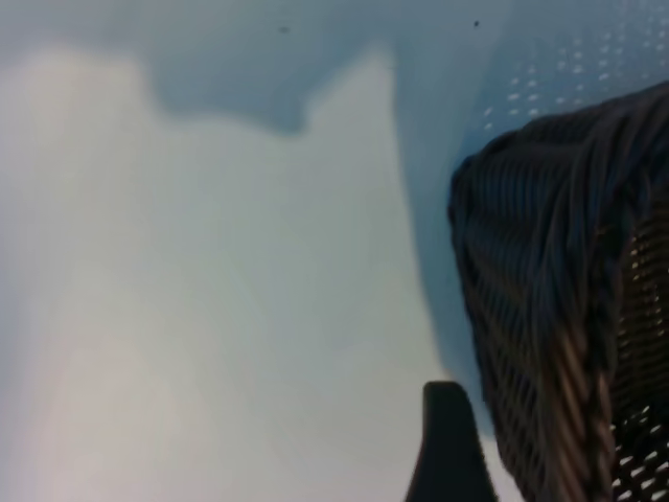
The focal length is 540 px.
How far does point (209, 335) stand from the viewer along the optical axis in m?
0.209

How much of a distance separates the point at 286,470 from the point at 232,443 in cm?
2.9

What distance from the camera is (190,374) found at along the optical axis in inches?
8.30

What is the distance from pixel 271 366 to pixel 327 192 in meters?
0.074

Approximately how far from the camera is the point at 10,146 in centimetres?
17.5

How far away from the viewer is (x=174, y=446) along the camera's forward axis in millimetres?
216

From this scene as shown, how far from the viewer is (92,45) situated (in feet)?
0.577

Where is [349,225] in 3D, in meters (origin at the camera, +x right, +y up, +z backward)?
(0.003, 0.005, -0.217)

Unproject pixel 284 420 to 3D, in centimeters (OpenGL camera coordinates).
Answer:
(-2.4, -7.7, -22.9)

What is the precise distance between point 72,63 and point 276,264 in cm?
9.7

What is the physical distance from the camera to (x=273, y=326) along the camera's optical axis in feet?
0.711

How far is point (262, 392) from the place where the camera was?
8.77 inches

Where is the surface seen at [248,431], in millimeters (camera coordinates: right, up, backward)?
(-38, -80, -225)

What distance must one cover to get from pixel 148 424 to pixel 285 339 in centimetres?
6.1

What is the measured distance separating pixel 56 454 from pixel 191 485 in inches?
2.10

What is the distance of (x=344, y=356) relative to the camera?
0.231 meters

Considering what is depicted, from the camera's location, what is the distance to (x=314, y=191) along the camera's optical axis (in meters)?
0.209

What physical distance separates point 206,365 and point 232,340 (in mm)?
14
